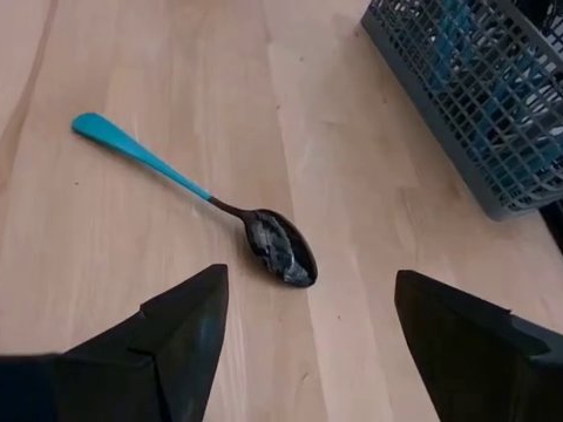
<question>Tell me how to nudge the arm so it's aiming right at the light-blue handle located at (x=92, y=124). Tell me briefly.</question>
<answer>Approximately 138mm left and 21mm up.</answer>
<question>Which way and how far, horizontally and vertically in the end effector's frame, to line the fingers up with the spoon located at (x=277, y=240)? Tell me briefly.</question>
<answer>The gripper should go 11mm left and 51mm down.</answer>
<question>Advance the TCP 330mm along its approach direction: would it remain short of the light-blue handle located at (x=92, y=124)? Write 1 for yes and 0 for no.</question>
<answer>0</answer>
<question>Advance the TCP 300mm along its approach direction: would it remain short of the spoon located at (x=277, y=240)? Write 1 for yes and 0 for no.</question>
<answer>0</answer>
